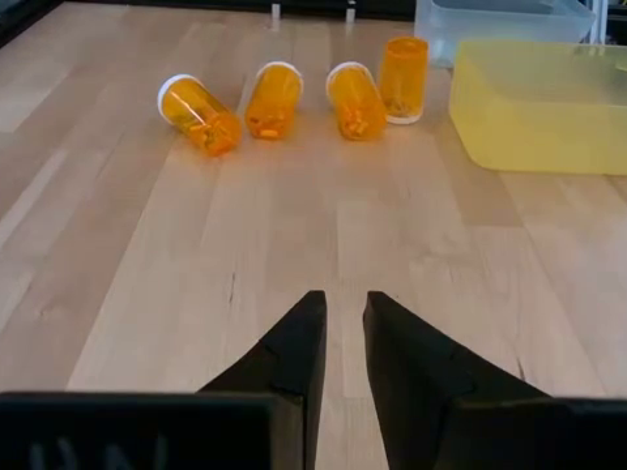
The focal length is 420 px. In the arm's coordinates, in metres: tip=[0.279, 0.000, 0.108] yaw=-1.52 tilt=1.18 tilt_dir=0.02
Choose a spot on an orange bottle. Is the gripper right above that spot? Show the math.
Orange bottle: pixel (192, 110)
Spot straight below the gripper: below the picture
Gap right in the picture ≈ -0.101 m
Gap up in the picture ≈ 0.260 m
Picture right, in the arm's axes = (cos(yaw), sin(yaw)) = (cos(-1.52), sin(-1.52)) = (0.051, -0.999)
Picture up, in the arm's axes = (-sin(yaw), cos(yaw)) = (0.999, 0.051)
Move = gap right · picture right + gap up · picture up = -0.101 · (0.051, -0.999) + 0.260 · (0.999, 0.051) = (0.255, 0.114) m
Goal = tip + move = (0.279, 0.000) + (0.255, 0.114) = (0.534, 0.114) m
Distance to move = √(0.255² + 0.114²) = 0.279 m
Lined up (within 0.02 m)? 0.279 ≥ 0.02, so no
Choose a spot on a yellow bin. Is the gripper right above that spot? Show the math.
Yellow bin: pixel (567, 109)
Spot straight below the gripper: below the picture
Gap right in the picture ≈ 0.189 m
Gap up in the picture ≈ 0.233 m
Picture right, in the arm's axes = (cos(yaw), sin(yaw)) = (cos(-1.52), sin(-1.52)) = (0.051, -0.999)
Picture up, in the arm's axes = (-sin(yaw), cos(yaw)) = (0.999, 0.051)
Move = gap right · picture right + gap up · picture up = 0.189 · (0.051, -0.999) + 0.233 · (0.999, 0.051) = (0.242, -0.177) m
Goal = tip + move = (0.279, 0.000) + (0.242, -0.177) = (0.521, -0.177) m
Distance to move = √(0.242² + (-0.177)²) = 0.300 m
Lined up (within 0.02 m)? 0.300 ≥ 0.02, so no
